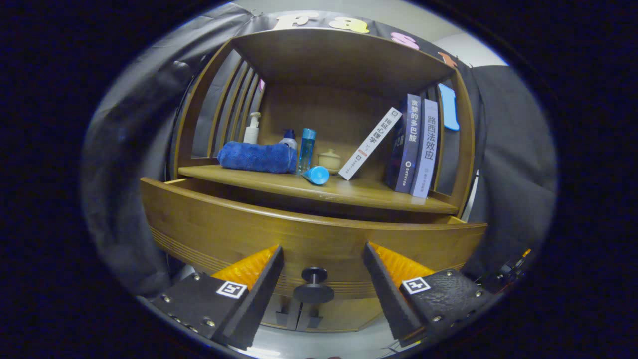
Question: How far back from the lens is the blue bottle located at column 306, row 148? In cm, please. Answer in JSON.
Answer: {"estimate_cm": 46.6}

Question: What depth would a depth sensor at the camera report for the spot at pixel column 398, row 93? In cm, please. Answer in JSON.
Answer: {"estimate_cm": 44.7}

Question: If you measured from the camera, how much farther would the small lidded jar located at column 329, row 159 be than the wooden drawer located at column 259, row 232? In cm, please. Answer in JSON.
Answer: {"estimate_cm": 31.1}

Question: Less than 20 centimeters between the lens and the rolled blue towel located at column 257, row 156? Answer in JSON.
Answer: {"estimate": false}

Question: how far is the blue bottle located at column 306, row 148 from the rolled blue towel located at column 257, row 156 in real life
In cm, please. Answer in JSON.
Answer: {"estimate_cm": 19.2}

